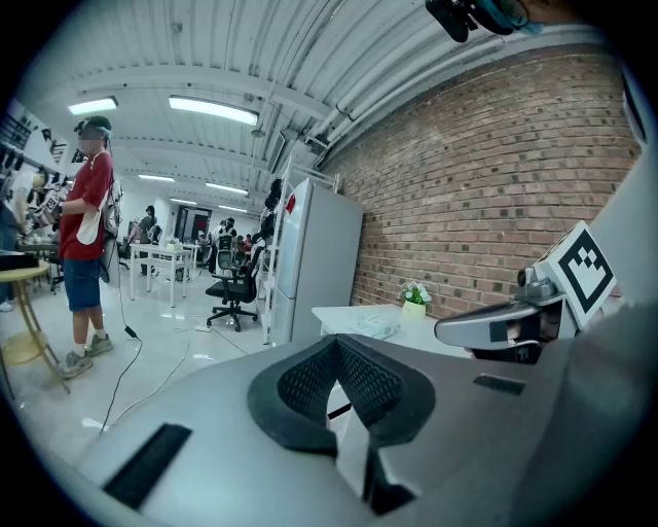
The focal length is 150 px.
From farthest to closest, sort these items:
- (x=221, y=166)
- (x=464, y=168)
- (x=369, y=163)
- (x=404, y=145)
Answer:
(x=221, y=166)
(x=369, y=163)
(x=404, y=145)
(x=464, y=168)

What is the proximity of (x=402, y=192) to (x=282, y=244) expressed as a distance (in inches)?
41.52

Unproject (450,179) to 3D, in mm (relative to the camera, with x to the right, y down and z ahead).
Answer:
(705, -490, 721)

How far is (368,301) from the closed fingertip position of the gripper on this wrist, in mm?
1151

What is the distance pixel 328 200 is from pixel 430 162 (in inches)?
29.93

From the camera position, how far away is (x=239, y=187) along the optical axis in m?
3.65

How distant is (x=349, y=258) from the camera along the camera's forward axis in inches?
48.88

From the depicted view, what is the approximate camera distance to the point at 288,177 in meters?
1.42

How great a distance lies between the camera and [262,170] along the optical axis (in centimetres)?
295.8

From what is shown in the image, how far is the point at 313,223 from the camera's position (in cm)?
104.6

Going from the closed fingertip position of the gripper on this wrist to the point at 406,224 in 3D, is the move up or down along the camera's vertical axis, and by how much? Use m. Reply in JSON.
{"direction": "up", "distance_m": 0.309}

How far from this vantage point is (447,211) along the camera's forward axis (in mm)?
744

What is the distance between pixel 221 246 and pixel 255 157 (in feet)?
6.47

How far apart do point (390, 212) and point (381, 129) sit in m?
0.96

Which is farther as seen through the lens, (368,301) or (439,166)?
(368,301)

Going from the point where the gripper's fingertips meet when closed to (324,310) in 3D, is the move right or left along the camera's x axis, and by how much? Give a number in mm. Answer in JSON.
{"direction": "left", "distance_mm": 41}

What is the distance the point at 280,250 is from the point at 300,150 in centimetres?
171.0

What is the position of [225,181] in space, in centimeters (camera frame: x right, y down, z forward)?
(-290.6, -222.7, 352.0)

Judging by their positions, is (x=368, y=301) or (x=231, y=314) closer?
(x=368, y=301)

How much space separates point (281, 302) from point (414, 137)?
1.66 metres

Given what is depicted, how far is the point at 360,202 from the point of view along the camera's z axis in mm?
1421

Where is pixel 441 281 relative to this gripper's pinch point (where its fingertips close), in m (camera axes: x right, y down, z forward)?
(0.598, 0.052, 0.639)

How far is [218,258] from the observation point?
2.75m

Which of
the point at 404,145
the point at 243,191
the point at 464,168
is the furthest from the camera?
the point at 243,191

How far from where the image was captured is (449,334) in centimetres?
13.1

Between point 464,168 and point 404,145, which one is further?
point 404,145

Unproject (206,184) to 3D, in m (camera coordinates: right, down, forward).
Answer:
(-3.413, -2.123, 3.308)
